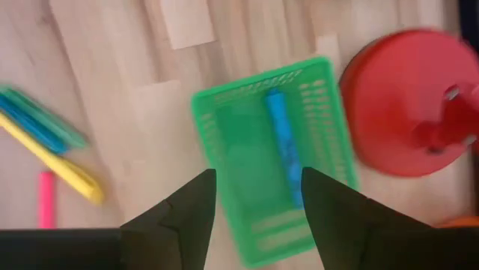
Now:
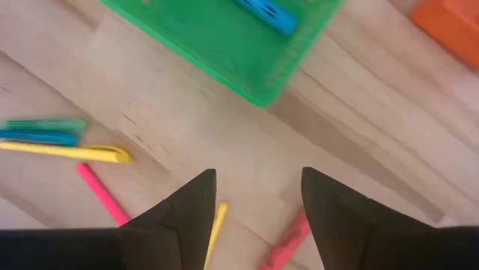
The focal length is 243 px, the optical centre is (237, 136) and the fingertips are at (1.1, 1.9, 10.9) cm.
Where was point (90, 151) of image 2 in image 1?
[68, 170]
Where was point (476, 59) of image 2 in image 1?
out of view
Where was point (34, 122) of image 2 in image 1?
[34, 110]
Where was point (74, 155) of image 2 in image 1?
[49, 164]
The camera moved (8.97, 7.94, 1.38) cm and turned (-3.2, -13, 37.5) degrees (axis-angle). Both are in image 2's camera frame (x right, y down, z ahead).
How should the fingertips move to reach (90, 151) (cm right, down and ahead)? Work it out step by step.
Same point in image 1: (68, 170)
Lens distortion: small
Without the rotation = (68, 170) rotated by (3.2, 13, -37.5) degrees = (181, 223)
Shift in x = 181 - 90 = 91 px
Pixels from centre = 181 - 237 = -56 px
Depth = (focal length · move right - pixels from centre · move ahead) / shift = (243 · 8.97 - (-56) · 1.38) / 91 = (2179.71 - (-77.28)) / 91 = 2256.99 / 91 = 24.8 cm
Right of the camera = (x - centre x) · depth / focal length = (90 - 237) · 24.8 / 243 = -15.0 cm
Down from the camera = (y - centre y) · depth / focal length = (151 - 136) · 24.8 / 243 = 1.5 cm
Offset = (right, down, depth) - fingertips = (-15.0, 1.5, 24.8) - (1.1, 1.9, 10.9) = (-16.1, -0.4, 13.9) cm
Between the fingers? no
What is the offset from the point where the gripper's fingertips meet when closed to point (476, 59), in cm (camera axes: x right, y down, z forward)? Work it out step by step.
Same point in image 1: out of view, so can't triangulate
Estimated depth ≈ 21.0 cm
Right of the camera ≈ 20.9 cm
Down from the camera ≈ -6.7 cm
Offset = (right, down, depth) - fingertips = (20.9, -6.7, 21.0) - (1.1, 1.9, 10.9) = (19.8, -8.6, 10.1) cm
Between the fingers? no
